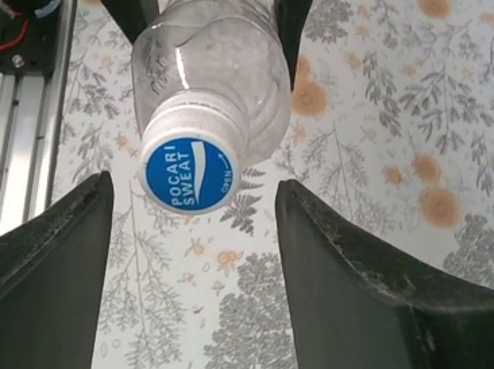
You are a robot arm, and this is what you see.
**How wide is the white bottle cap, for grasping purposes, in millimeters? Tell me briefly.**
Close to 29 millimeters.

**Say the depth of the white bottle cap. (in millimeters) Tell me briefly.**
142 millimeters, roughly.

